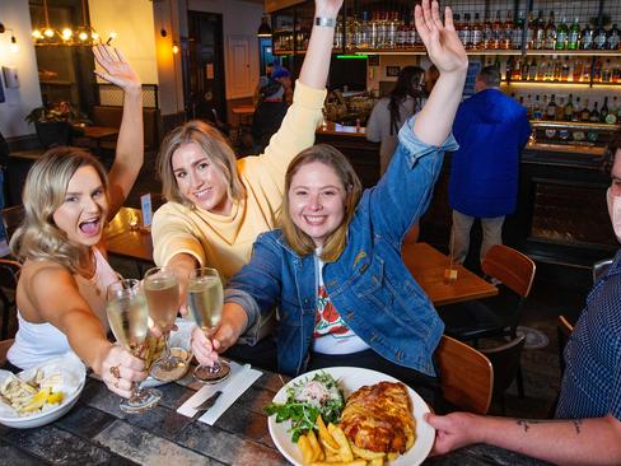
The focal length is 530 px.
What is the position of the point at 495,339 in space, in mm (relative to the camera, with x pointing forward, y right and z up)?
(3658, 1307, -749)

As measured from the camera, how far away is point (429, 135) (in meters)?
1.62

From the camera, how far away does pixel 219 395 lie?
1451mm

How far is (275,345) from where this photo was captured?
2.24m

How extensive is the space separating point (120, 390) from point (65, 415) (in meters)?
0.29

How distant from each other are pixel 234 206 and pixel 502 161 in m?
2.77

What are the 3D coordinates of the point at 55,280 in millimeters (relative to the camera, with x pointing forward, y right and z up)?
(1649, -785, -147)

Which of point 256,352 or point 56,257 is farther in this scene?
point 256,352

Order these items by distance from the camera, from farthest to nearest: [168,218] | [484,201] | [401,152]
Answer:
1. [484,201]
2. [168,218]
3. [401,152]

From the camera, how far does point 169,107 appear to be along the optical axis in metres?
10.9

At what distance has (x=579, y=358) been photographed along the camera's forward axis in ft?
4.61

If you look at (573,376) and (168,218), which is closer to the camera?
(573,376)

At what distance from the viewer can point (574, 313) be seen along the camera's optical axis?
156 inches

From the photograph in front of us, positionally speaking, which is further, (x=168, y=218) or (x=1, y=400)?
(x=168, y=218)

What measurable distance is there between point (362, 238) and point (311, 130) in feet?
2.27

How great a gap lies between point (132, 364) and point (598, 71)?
6.82m

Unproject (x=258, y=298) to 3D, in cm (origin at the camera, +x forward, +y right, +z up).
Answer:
(171, -17, -21)

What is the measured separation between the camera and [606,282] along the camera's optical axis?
55.4 inches

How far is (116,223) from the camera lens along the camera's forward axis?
12.1 ft

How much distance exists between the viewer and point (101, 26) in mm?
10684

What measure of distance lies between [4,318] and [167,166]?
2.17m

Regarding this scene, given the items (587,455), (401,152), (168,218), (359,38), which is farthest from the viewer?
(359,38)

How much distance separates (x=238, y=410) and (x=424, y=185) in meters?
0.90
